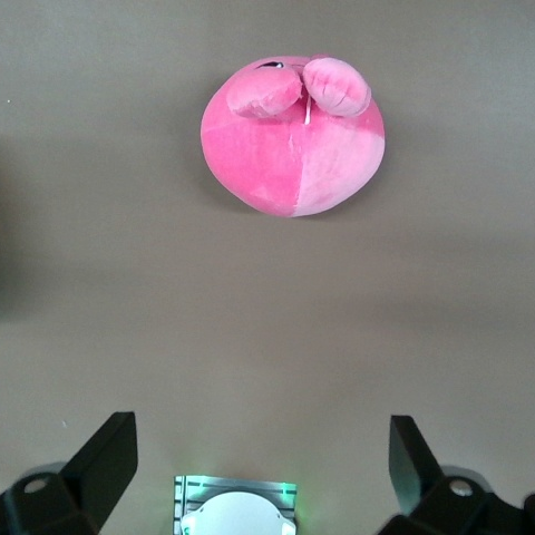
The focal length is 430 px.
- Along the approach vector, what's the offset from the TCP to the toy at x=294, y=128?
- 224 mm
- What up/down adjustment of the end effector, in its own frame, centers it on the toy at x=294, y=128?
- 155 mm up
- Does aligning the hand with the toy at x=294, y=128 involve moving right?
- Yes
